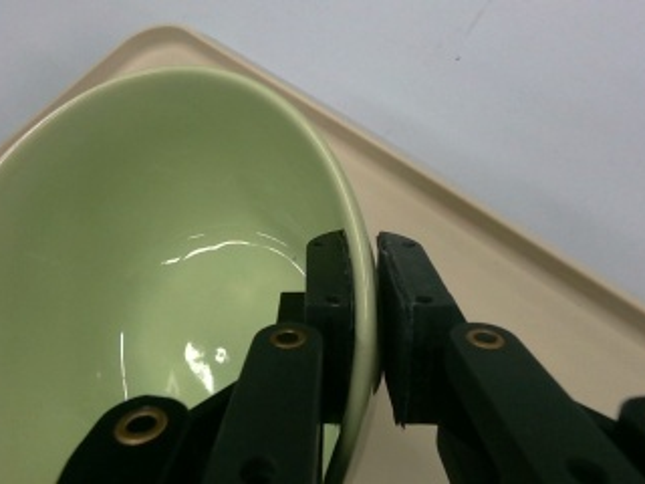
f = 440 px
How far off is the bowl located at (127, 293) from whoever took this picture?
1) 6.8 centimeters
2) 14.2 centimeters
2
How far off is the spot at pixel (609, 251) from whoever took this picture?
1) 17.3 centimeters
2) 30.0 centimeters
1
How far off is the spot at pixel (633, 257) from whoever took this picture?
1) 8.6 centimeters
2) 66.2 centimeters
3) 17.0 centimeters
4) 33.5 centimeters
3
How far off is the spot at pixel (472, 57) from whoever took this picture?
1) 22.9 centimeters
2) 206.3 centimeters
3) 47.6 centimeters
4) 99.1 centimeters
1
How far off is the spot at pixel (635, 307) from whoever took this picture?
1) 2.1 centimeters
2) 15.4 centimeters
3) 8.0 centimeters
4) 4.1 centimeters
2
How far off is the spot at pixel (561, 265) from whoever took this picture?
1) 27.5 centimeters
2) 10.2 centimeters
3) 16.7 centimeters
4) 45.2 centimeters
3
